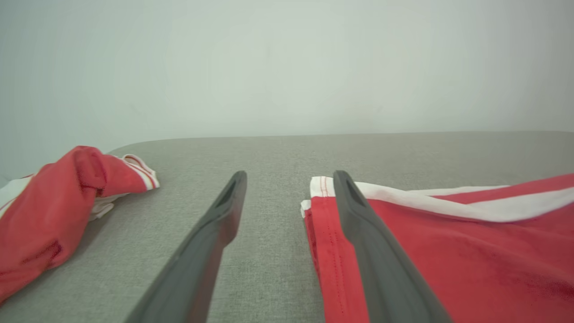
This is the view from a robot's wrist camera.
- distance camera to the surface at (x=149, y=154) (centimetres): 37.6
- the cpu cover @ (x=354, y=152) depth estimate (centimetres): No cpu cover visible.
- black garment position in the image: Not visible.
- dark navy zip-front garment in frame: False.
